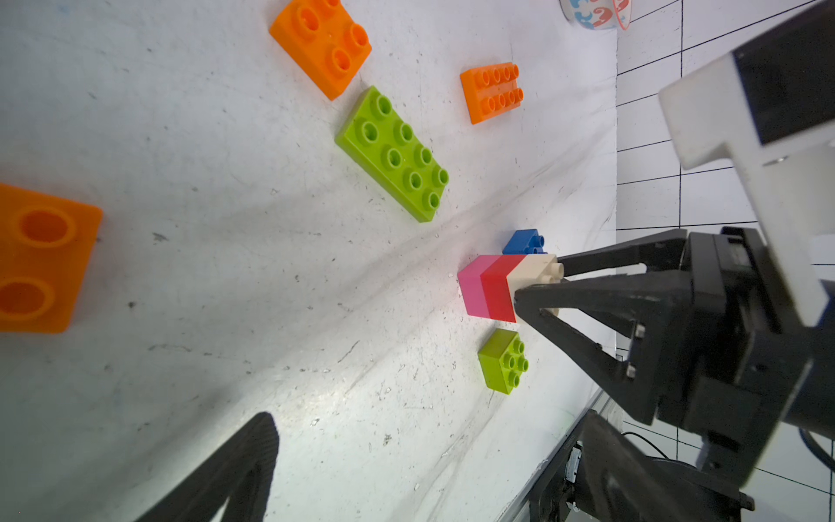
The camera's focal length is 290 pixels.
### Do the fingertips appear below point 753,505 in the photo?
No.

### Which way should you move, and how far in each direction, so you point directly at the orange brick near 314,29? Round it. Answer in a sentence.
Shift it 5 centimeters to the left and 11 centimeters up.

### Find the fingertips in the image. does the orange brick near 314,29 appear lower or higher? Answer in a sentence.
In the image, the orange brick near 314,29 appears higher than the fingertips.

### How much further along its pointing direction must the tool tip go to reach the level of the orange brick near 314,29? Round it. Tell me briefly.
Approximately 8 centimeters.

